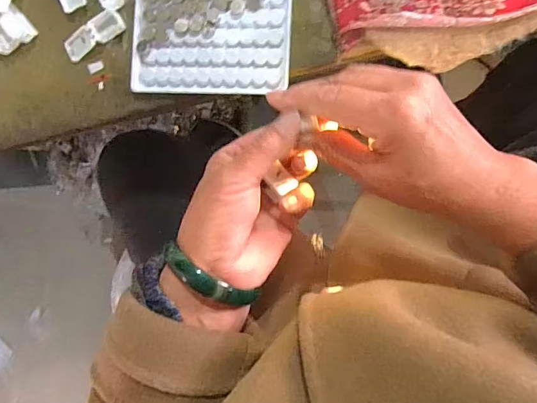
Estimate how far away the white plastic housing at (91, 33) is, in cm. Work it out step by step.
Opposite edges: (66, 52), (121, 16)
Actual size ≈ 5.5 cm
Apparent size = sqrt((121 - 66)^2 + (52 - 16)^2) = 66 px
Focal length ≈ 430 px
Distance = focal length * actual size / apparent size = 430 * 5.5 / 66 = 35.8 cm
